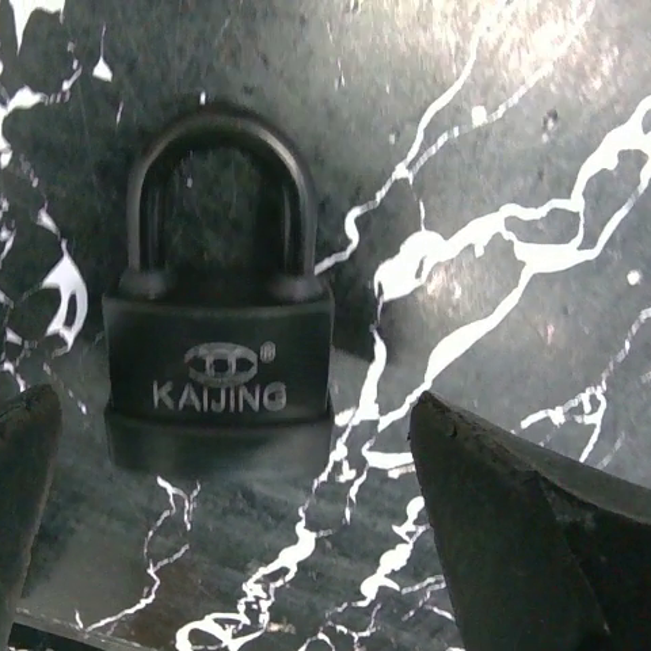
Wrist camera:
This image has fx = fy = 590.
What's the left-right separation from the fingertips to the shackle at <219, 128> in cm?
left 0.3 centimetres
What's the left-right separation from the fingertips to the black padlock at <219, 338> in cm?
left 0.3 centimetres
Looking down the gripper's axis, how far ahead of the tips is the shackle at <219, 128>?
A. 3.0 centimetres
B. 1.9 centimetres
A
